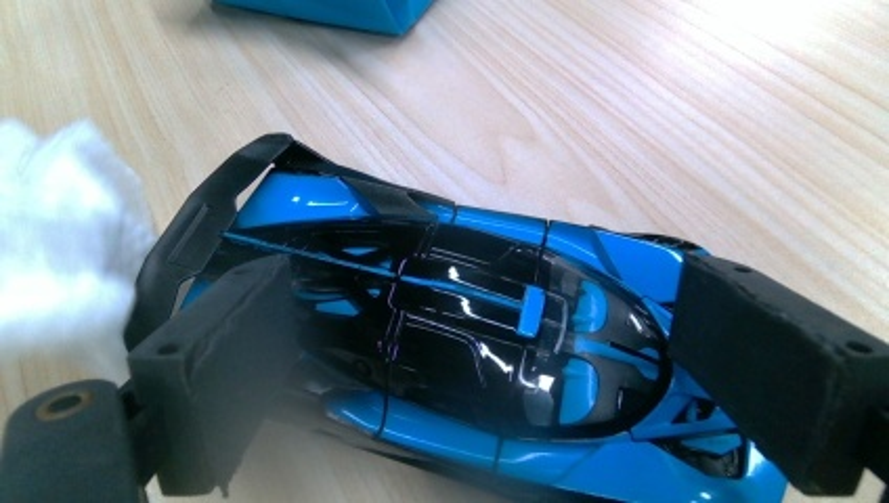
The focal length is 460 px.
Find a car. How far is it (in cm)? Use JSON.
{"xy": [485, 315], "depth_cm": 9.3}
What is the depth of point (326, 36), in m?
0.20
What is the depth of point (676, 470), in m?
0.09
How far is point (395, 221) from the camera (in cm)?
11.3
